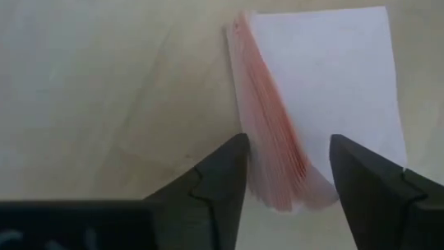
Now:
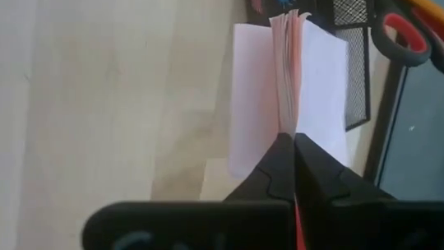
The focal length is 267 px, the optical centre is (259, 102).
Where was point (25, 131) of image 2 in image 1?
out of view
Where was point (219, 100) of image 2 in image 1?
out of view
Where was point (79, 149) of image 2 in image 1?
out of view
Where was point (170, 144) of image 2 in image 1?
out of view
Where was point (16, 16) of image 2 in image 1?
out of view
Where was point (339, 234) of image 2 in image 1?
on the gripper
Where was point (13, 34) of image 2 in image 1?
out of view
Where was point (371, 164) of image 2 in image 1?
out of view
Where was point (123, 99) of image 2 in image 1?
out of view
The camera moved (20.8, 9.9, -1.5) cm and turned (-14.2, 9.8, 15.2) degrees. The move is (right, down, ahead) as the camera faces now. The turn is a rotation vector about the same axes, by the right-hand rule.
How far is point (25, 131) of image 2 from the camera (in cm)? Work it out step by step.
Match in image 1: out of view, so can't triangulate
Depth ≈ 19.2 cm
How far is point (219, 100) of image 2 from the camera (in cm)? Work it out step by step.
Match in image 1: out of view, so can't triangulate
Depth ≈ 26.1 cm
